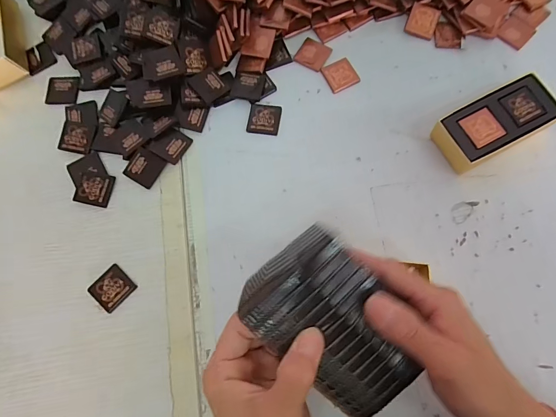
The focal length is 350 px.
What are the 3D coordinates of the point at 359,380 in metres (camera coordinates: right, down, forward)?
(0.050, 0.105, 0.210)

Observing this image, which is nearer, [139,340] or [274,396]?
[274,396]

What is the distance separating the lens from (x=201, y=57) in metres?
0.40

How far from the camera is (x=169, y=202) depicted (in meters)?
0.38

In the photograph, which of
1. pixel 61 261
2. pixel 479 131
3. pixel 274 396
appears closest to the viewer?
pixel 274 396

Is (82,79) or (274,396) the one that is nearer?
(274,396)

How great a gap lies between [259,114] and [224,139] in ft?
0.15

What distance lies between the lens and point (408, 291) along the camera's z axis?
21.6 cm

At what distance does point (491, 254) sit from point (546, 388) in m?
0.12

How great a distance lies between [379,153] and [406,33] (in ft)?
0.52

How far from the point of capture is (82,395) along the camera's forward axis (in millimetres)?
338

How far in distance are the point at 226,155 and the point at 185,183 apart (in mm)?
52

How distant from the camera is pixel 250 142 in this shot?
0.38m

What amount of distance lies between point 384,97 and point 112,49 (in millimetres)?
312

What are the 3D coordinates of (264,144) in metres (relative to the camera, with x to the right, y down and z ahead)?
(-0.013, -0.069, 0.381)

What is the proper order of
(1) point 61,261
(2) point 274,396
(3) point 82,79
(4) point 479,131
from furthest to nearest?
(3) point 82,79 → (1) point 61,261 → (4) point 479,131 → (2) point 274,396

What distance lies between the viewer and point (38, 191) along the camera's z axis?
393mm

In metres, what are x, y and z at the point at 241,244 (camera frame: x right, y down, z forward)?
(-0.035, 0.036, 0.354)

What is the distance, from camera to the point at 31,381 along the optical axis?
0.35 metres

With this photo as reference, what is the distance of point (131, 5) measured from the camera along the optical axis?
15.93 inches

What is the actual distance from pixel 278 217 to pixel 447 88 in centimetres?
23.6

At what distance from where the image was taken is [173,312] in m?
0.34

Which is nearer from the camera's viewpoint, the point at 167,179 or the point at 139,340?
the point at 139,340
